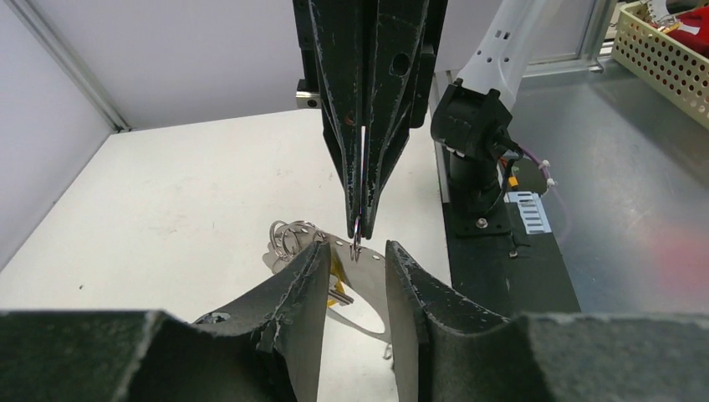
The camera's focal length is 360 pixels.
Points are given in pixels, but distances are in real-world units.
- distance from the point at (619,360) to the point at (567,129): 63.1 centimetres
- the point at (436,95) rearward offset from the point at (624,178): 16.3 centimetres
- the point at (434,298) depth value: 8.7 centimetres
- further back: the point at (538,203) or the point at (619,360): The point at (538,203)
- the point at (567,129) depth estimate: 56.7 centimetres
